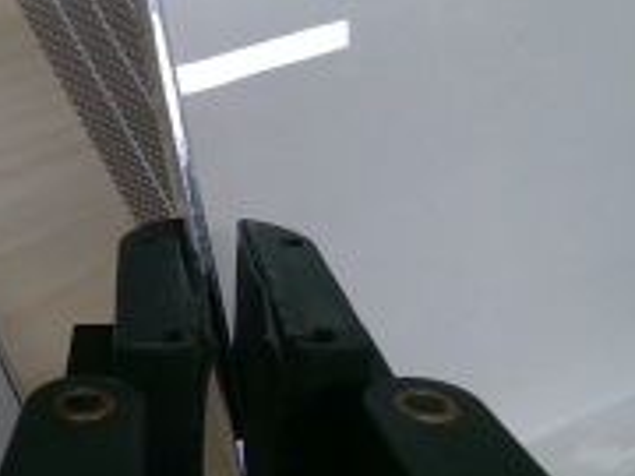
In three-dimensional space, how far apart are the tray seen at (460,146) and point (583,357)?
(A) 5.3 centimetres
(B) 11.2 centimetres
Answer: A
Do you think point (322,322) or the tray seen at (460,146) is closer to the camera?
(A) the tray seen at (460,146)
(B) point (322,322)
Answer: B
Is the camera more than 10 centimetres away from point (506,393)?
(A) Yes
(B) No
Answer: A
How far off is point (506,393) from point (114,407)?
(A) 68.1 centimetres
(B) 11.2 centimetres
(C) 37.3 centimetres
(D) 20.4 centimetres
Answer: B
the depth at point (576,89)?
(A) 17.7 centimetres
(B) 32.9 centimetres
Answer: A
Find how much deeper point (583,357) is than point (114,407) in this image.
(A) 2.6 centimetres
(B) 21.3 centimetres
(C) 5.3 centimetres
(D) 10.6 centimetres
Answer: D
From where this photo was taken, how far away is point (245,241)?
(A) 38.3 centimetres
(B) 19.7 centimetres
(C) 10.1 centimetres
(D) 5.2 centimetres
Answer: C
What is the direct line distance between point (322,322) and point (245,241)?
(A) 17.4 centimetres
(B) 4.5 centimetres
(C) 8.9 centimetres
(D) 2.3 centimetres
Answer: D
